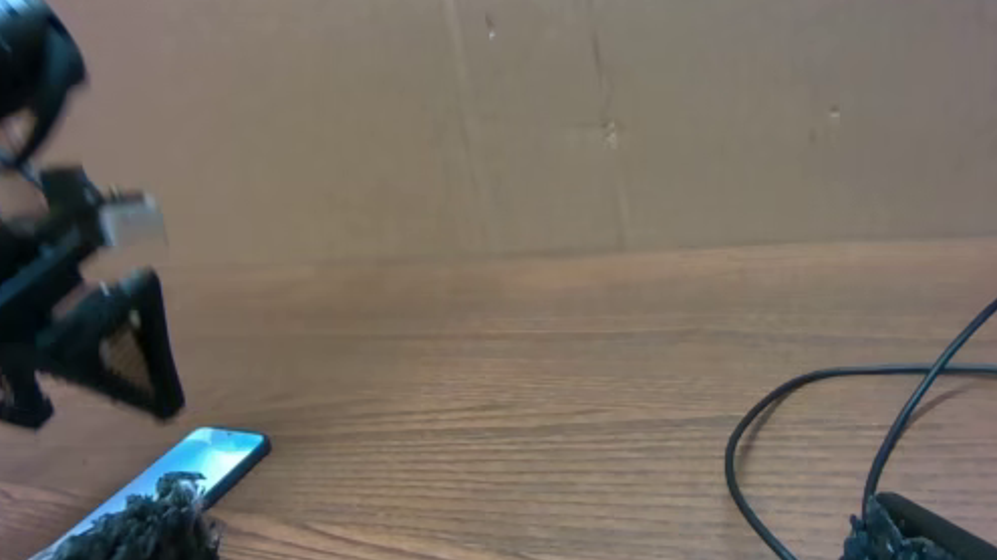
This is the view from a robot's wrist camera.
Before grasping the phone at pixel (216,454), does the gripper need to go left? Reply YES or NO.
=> YES.
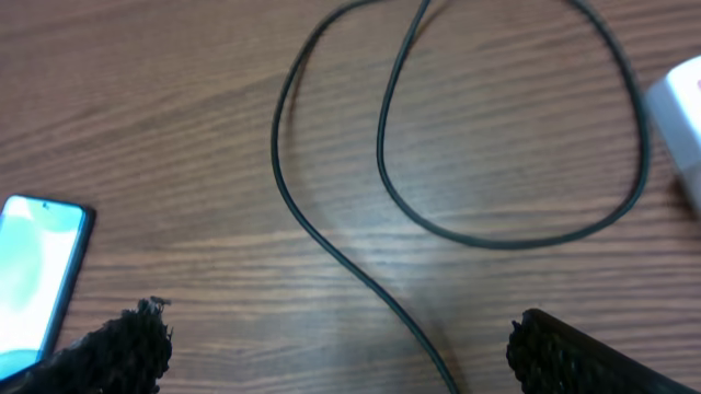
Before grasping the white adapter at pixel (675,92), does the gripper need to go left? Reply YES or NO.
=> NO.
